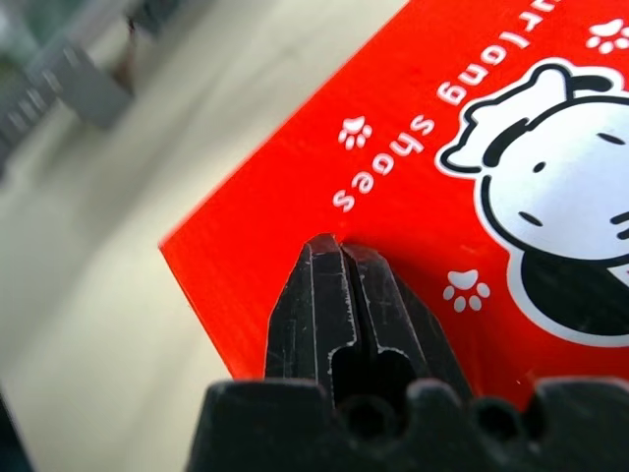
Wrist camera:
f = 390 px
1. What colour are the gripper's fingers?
The gripper's fingers are black.
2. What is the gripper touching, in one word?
Box
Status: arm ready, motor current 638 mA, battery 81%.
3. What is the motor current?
The motor current is 638 mA.
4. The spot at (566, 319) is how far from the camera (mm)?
About 86 mm from the camera.
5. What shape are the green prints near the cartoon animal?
They're paw prints, but white, not green.
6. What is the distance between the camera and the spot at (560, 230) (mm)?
It's 94 mm away.
